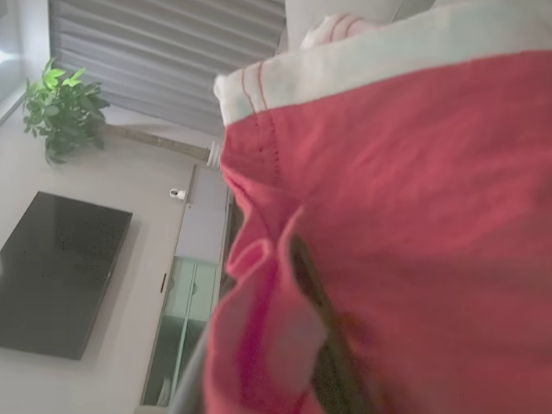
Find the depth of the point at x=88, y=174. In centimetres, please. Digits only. 325
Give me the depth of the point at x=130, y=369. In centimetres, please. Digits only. 231
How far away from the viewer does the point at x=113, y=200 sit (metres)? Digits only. 3.14
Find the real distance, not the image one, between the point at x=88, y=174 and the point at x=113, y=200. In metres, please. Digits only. 0.36
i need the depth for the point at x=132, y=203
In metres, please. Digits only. 3.18
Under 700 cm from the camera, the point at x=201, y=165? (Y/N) Y
